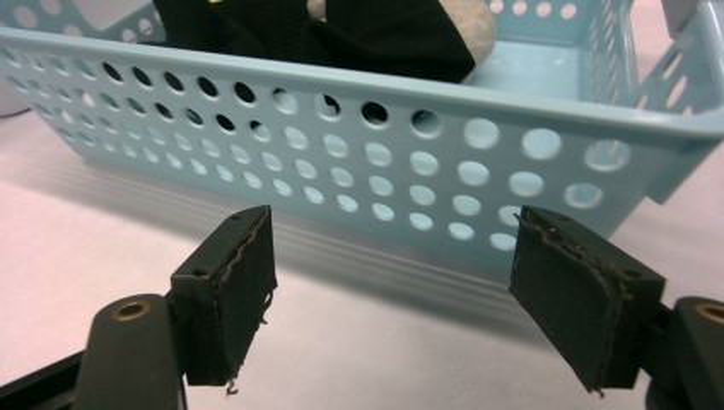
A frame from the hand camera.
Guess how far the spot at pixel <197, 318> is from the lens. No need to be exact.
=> 0.07m
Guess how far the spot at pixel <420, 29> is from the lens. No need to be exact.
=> 0.18m
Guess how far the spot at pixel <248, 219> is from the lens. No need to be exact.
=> 0.09m
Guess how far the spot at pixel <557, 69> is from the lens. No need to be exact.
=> 0.23m
